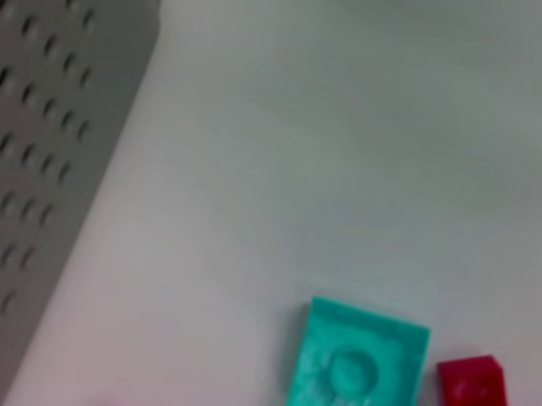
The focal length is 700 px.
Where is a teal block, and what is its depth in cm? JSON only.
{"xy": [354, 367], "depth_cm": 18.2}
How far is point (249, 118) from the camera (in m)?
0.20
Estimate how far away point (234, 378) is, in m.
0.19
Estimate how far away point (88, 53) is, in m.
0.15
